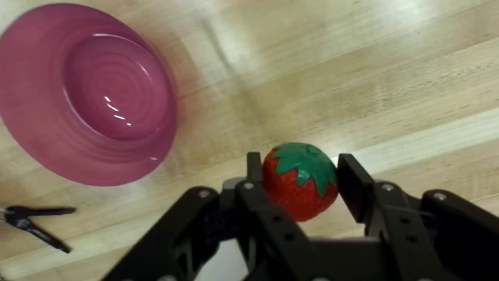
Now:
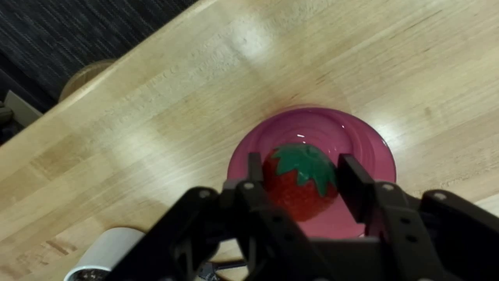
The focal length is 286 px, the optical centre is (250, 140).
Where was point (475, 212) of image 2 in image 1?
on the gripper
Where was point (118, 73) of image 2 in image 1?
out of view
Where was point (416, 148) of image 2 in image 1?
[236, 100]
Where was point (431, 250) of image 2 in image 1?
on the gripper
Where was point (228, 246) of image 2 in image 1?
[44, 190]
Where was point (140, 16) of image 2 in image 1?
out of view
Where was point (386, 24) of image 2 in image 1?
out of view
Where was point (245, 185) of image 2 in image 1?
on the gripper
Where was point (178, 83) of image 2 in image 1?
out of view
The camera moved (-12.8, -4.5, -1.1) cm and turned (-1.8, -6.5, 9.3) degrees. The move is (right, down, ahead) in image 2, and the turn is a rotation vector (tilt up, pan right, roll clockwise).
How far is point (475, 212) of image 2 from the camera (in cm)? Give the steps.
In image 1: it moves with the camera, so can't triangulate
Depth ≈ 10.7 cm
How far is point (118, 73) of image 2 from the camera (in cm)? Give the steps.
In image 1: out of view, so can't triangulate
Depth ≈ 22.9 cm
